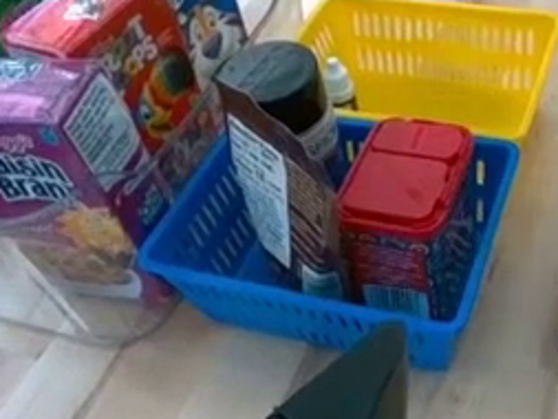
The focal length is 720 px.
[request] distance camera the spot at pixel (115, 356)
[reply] In camera coordinates, the spot at pixel (115, 356) has a depth of 38 centimeters.
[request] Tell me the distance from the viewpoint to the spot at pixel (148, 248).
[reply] The camera sees the spot at pixel (148, 248) at a depth of 34 centimeters.
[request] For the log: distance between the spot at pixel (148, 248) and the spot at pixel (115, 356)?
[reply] The spot at pixel (148, 248) and the spot at pixel (115, 356) sit about 7 centimeters from each other.
